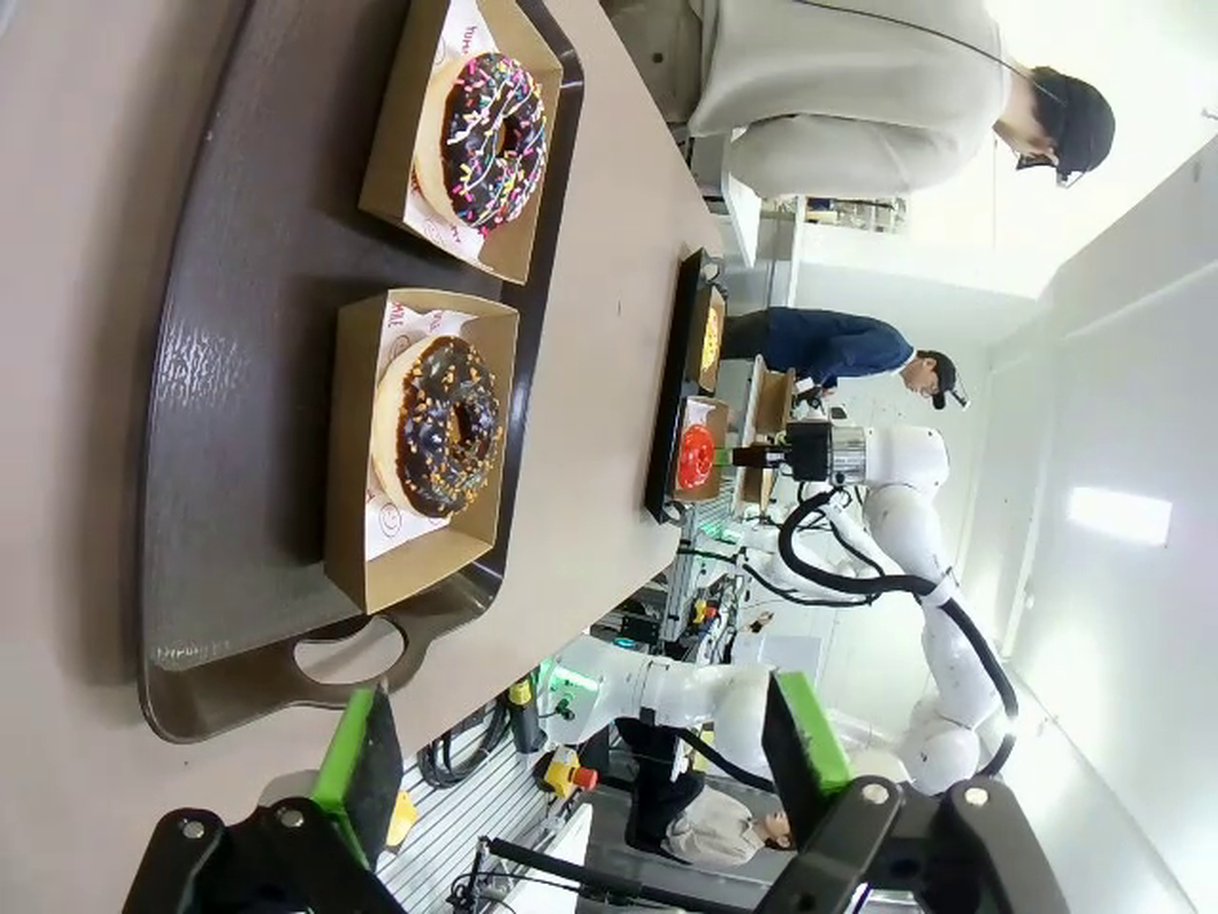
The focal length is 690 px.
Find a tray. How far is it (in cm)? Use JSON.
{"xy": [276, 248], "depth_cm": 24.7}
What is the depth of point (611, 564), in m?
0.820
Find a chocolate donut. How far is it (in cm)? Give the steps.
Pixel: (438, 429)
Opposite edges: (437, 337), (437, 516)
Size in the image = 516 - 337 = 179 px
True size ~ 8.9 cm
Depth = focal length * true size / size in the image = 690 * 8.9 / 179 = 34.3 cm
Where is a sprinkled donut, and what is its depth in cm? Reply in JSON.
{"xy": [480, 151], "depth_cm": 30.4}
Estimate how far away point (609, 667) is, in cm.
110.8
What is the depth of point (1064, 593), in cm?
300.6
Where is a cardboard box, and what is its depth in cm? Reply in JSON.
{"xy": [408, 570], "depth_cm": 34.6}
